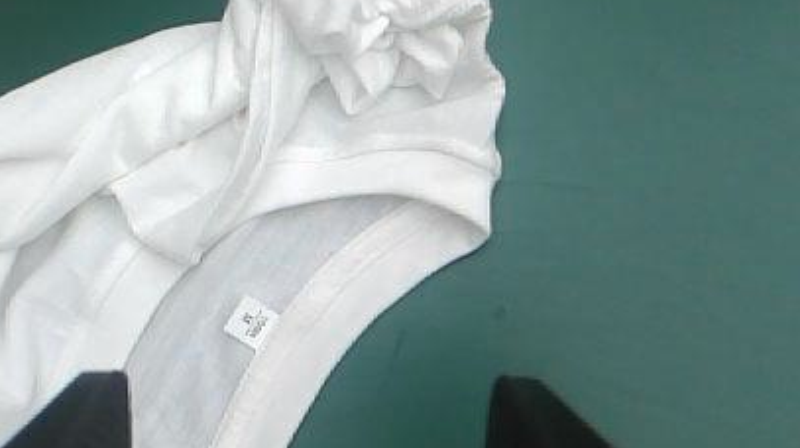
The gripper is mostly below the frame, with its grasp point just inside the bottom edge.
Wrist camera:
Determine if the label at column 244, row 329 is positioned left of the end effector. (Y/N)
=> Y
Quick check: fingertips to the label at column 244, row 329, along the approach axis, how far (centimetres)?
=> About 20.8 centimeters
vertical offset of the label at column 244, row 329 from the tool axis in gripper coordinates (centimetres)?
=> Down: 9.9 centimeters
